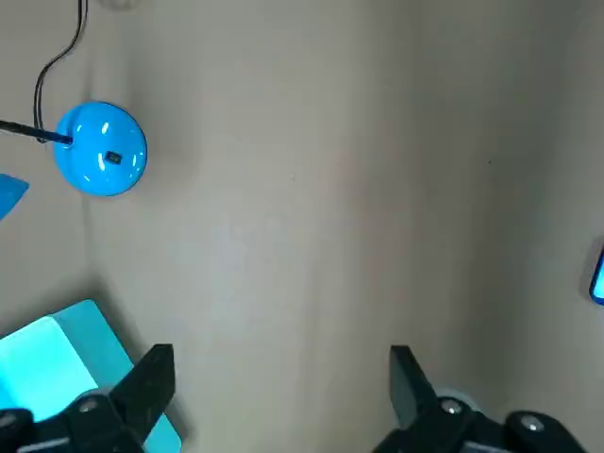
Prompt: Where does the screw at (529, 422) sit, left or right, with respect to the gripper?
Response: My answer: right.

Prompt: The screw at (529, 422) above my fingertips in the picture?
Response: No.

